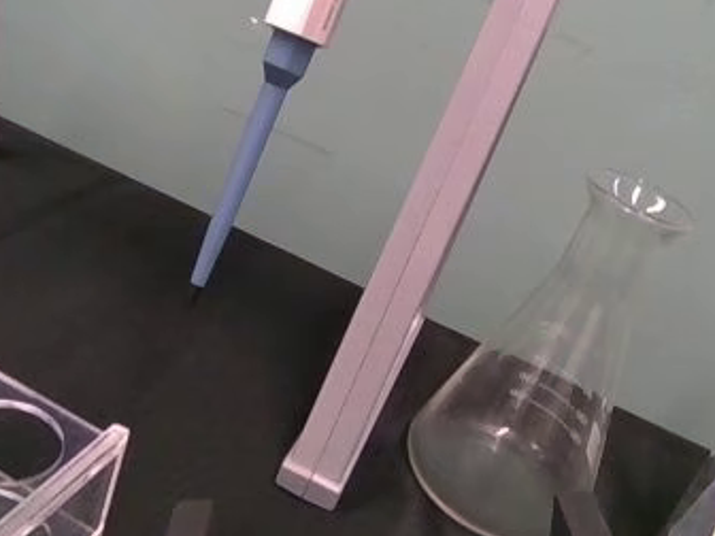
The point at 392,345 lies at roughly thirty-two centimetres from the camera.
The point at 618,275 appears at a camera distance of thirty-two centimetres.
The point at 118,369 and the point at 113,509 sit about eight centimetres from each other.
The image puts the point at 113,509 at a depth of thirty centimetres.
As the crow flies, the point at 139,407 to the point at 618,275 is twenty centimetres.
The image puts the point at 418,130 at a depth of seventy-three centimetres.
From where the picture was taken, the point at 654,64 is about sixty-six centimetres away.
